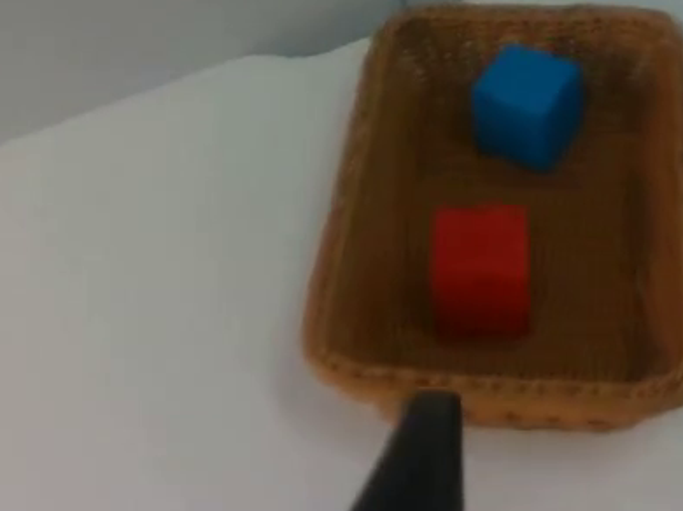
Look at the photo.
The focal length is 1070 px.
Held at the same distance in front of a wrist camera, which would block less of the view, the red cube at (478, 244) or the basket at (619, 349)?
the red cube
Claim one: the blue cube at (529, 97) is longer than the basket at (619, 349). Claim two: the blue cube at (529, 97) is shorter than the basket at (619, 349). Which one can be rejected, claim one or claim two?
claim one
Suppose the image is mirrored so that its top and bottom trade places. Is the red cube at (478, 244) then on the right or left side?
right
